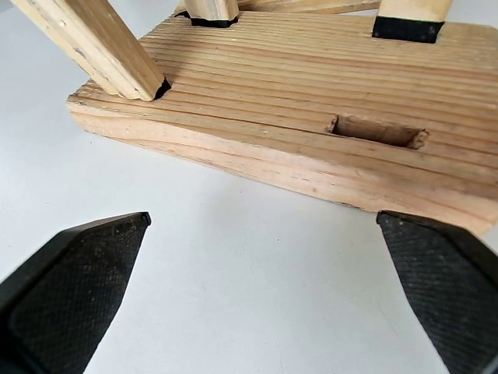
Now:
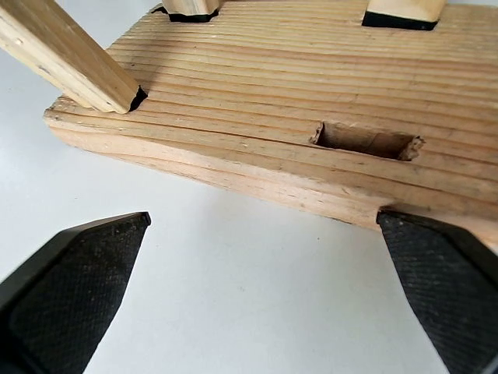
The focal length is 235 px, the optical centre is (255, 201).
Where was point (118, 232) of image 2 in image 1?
on the gripper
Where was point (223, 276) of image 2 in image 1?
[194, 273]
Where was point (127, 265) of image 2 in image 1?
on the gripper
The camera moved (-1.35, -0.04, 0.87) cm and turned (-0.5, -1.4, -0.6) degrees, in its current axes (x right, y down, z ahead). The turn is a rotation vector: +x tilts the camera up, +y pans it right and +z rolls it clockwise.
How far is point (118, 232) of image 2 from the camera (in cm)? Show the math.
Same point in image 1: it moves with the camera, so can't triangulate
Estimated depth ~ 7.8 cm
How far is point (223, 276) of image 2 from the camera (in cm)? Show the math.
Same point in image 1: (194, 273)
Lens distortion: small
With the camera's turn undone = (194, 273) rotated by (0.5, 1.4, 0.6) degrees = (200, 270)
Parallax in x = 200 - 223 = -23 px
Pixels from centre = 200 - 255 = -55 px
Depth = (focal length * move right - pixels from centre * move ahead) / parallax = (235 * (-1.35) - (-55) * 0.87) / (-23) = (-317.25 - (-47.85)) / (-23) = -269.4 / (-23) = 11.7 cm
